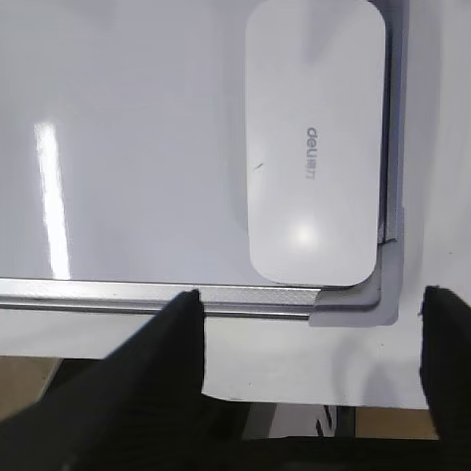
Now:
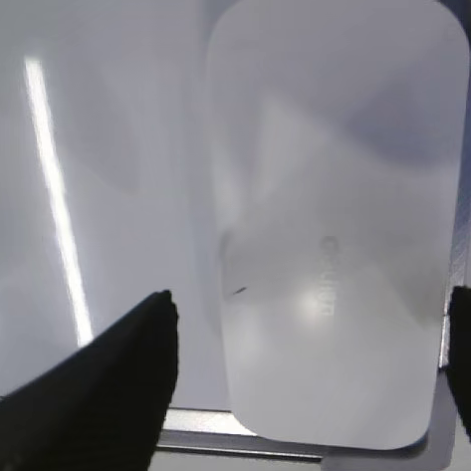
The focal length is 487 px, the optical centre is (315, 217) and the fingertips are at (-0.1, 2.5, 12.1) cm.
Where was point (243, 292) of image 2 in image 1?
[261, 167]
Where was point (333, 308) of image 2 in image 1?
[314, 172]
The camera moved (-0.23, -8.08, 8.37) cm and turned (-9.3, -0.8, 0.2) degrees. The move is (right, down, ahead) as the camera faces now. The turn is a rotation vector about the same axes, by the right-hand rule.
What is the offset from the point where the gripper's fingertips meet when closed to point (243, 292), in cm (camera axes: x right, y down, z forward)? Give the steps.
In image 1: (261, 167)
Lens distortion: small
Corrected for the turn = (261, 167) rotated by (9.3, 0.8, -0.2) degrees = (266, 85)
Disparity in y = 85 − 292 = -207 px
Pixels from centre = 85 − 217 = -132 px
Depth = (focal length × move down − pixels from centre × move ahead) / disparity = (487 × (-8.08) − (-132) × 8.37) / (-207) = (-3934.96 − (-1104.84)) / (-207) = -2830.12 / (-207) = 13.7 cm
Right of the camera = (x − centre x) × depth / focal length = (243 − 315) × 13.7 / 487 = -2.0 cm
Down from the camera = (y − centre y) × depth / focal length = (292 − 217) × 13.7 / 487 = 2.1 cm
Offset = (right, down, depth) − fingertips = (-2.0, 2.1, 13.7) − (-0.1, 2.5, 12.1) = (-1.9, -0.4, 1.6) cm
Between the fingers? no
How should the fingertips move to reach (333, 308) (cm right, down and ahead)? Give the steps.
In image 1: (314, 172)
Lens distortion: small
Corrected for the turn = (314, 172) rotated by (9.3, 0.8, -0.2) degrees = (321, 90)
Disparity in y = 90 − 308 = -218 px
Pixels from centre = 90 − 217 = -127 px
Depth = (focal length × move down − pixels from centre × move ahead) / disparity = (487 × (-8.08) − (-127) × 8.37) / (-218) = (-3934.96 − (-1062.99)) / (-218) = -2871.97 / (-218) = 13.2 cm
Right of the camera = (x − centre x) × depth / focal length = (333 − 315) × 13.2 / 487 = 0.5 cm
Down from the camera = (y − centre y) × depth / focal length = (308 − 217) × 13.2 / 487 = 2.5 cm
Offset = (right, down, depth) − fingertips = (0.5, 2.5, 13.2) − (-0.1, 2.5, 12.1) = (0.6, 0.0, 1.1) cm
Between the fingers? maybe
